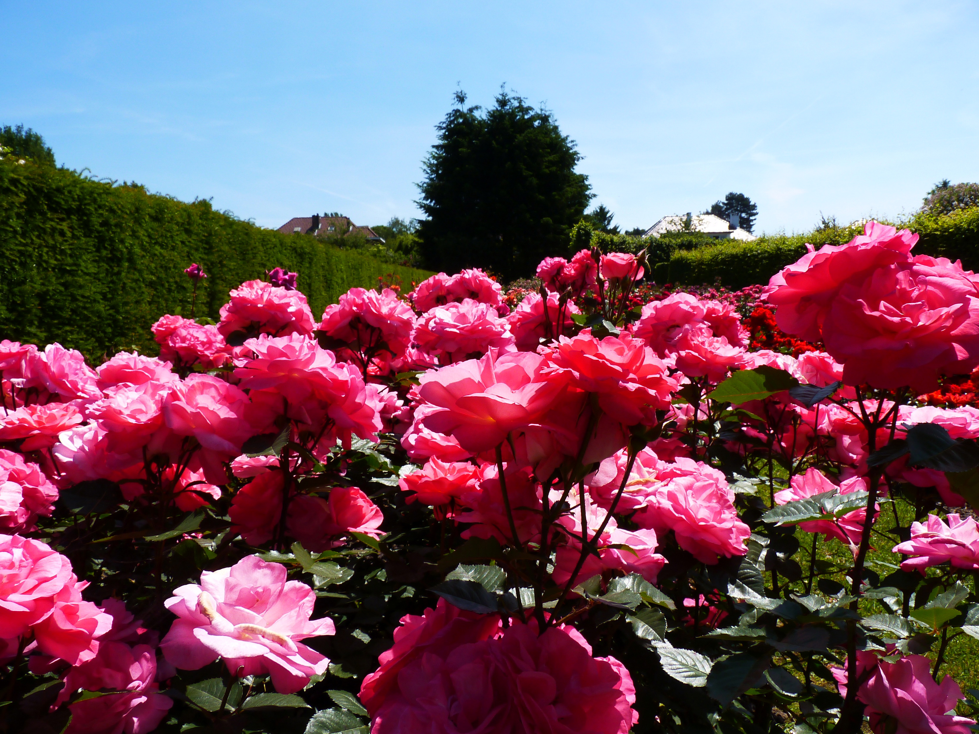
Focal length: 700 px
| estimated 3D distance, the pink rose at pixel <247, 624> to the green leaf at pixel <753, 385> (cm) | 33.0 |
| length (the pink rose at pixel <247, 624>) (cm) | 9.6 |
